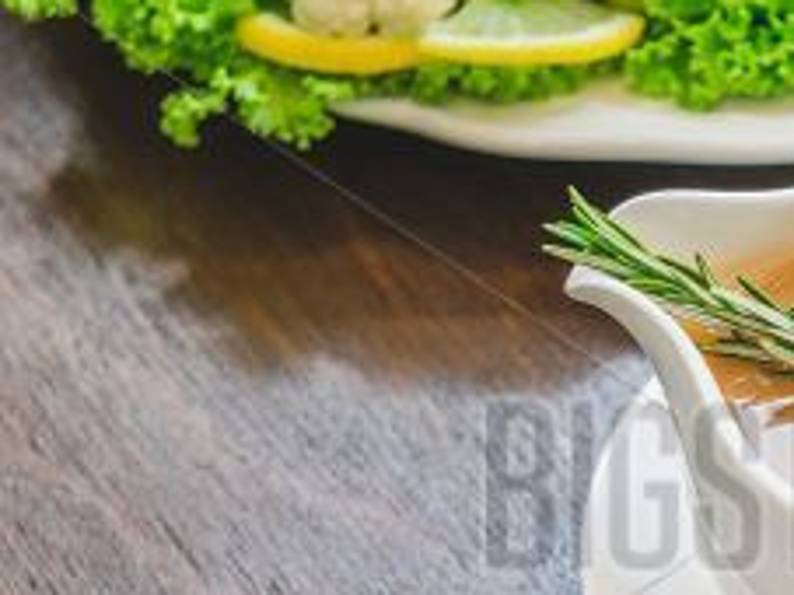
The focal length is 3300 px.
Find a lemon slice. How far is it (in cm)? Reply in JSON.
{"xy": [533, 33], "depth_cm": 75.0}
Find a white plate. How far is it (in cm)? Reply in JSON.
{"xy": [760, 120], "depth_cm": 74.7}
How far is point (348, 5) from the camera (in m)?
0.739
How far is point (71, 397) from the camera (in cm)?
71.3
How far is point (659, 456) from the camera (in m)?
0.670
